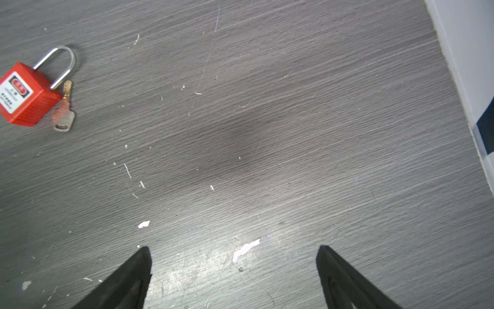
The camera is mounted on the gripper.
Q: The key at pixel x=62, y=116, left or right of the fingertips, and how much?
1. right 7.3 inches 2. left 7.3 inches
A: 2. left 7.3 inches
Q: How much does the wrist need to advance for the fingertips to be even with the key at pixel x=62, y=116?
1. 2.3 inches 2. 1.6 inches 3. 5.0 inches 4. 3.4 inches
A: 3. 5.0 inches
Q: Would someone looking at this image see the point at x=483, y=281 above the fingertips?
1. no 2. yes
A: 1. no
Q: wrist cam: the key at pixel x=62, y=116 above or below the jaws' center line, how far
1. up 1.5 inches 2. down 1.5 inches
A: 1. up 1.5 inches
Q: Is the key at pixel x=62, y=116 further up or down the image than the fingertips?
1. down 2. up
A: 2. up
